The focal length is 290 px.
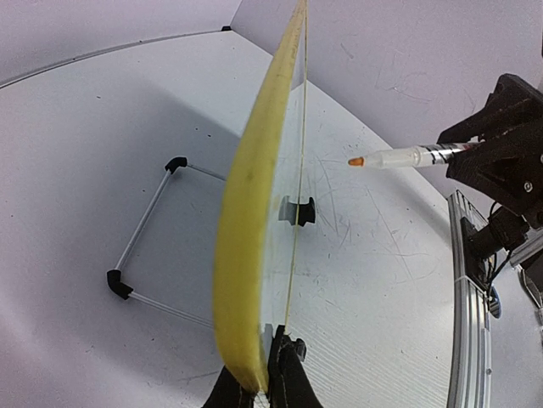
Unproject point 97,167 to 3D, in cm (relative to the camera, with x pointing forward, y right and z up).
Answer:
(26.3, -17.1, 3.2)

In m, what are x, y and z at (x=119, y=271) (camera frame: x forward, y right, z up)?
(0.210, -0.118, -0.059)

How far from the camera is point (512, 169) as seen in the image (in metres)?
0.129

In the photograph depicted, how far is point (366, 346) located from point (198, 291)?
191mm

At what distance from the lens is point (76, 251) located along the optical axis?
0.205 metres

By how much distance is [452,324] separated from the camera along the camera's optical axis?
1.185 feet

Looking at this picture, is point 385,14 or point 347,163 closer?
point 347,163

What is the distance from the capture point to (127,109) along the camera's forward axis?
0.332 metres

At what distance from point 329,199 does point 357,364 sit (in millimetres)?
223

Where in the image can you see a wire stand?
(142,222)

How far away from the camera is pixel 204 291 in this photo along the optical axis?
9.42 inches

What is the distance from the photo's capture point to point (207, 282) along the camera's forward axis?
247 millimetres

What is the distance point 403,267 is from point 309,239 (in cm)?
17.0

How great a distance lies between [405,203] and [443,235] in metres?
0.119

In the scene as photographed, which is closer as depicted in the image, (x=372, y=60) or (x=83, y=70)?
(x=83, y=70)

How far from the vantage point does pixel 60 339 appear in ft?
0.519

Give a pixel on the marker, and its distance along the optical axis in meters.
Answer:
(400,157), 0.122 meters

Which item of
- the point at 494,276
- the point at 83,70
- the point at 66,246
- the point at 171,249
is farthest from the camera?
the point at 494,276

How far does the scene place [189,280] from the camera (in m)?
0.240
